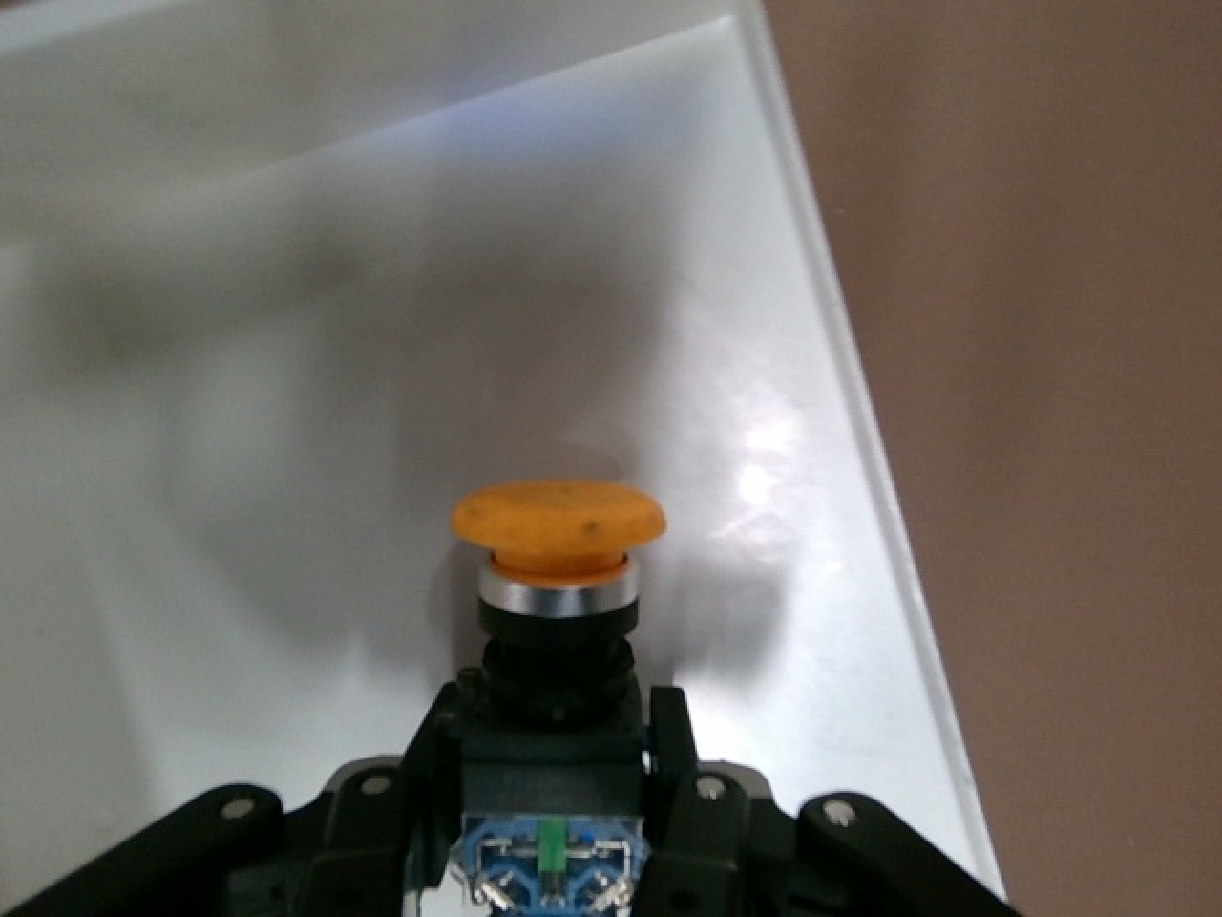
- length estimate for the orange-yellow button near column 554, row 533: 4 centimetres
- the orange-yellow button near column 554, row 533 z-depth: 14 centimetres
